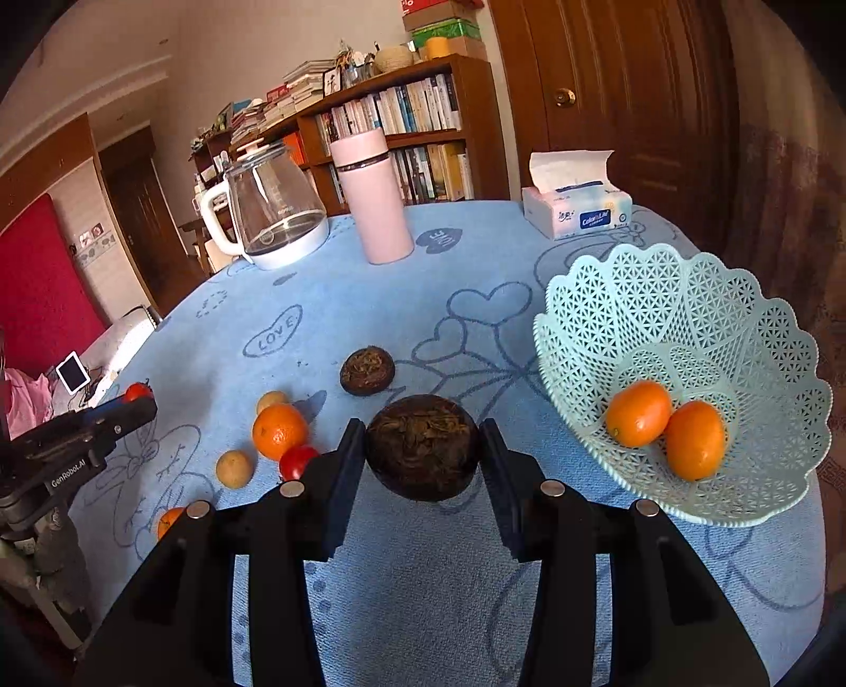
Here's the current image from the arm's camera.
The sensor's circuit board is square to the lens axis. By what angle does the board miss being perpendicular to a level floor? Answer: approximately 41°
